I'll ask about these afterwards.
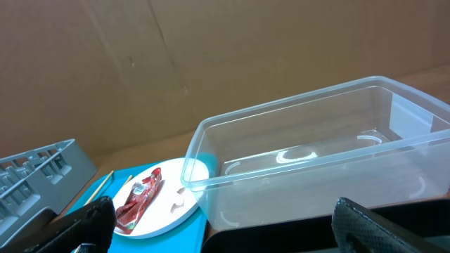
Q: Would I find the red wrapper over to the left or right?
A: left
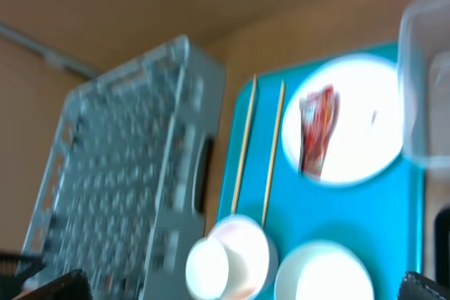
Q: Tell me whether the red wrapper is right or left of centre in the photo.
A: right
